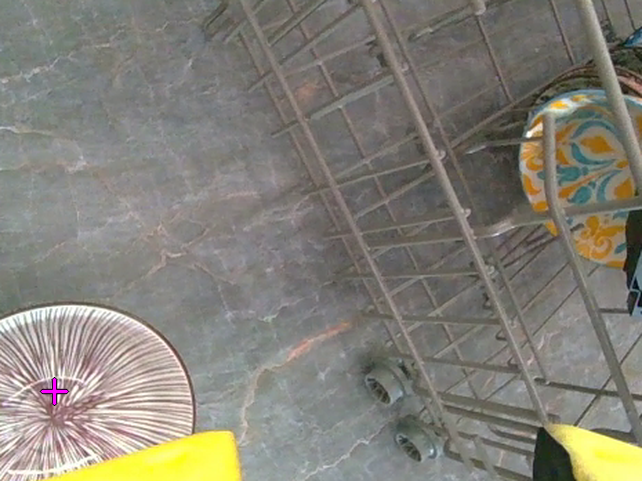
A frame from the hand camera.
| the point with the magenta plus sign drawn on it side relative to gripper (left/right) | Left. |
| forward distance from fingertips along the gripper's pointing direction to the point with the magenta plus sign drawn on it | 142 millimeters. |
